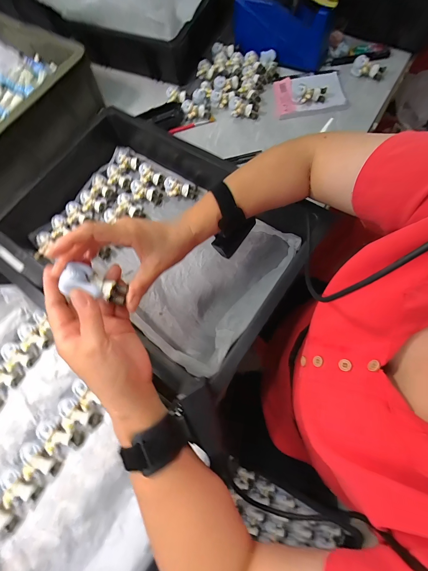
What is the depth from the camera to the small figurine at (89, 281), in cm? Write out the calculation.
Edge pixels: (59, 278), (128, 288)
True span parallel to the image plane ≈ 6.9 cm
Span in the image = √((128 − 59)² + (288 − 278)²) = 70 px
Focal length ≈ 250 px
Distance from the camera = focal length × true span ÷ span in the image = 250 × 6.9 ÷ 70 = 24.6 cm
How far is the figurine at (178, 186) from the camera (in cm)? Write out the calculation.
Edge pixels: (163, 184), (197, 195)
True span parallel to the image plane ≈ 6.8 cm
Span in the image = √((197 − 163)² + (195 − 184)²) = 36 px
Distance from the camera = focal length × true span ÷ span in the image = 250 × 6.8 ÷ 36 = 47.2 cm
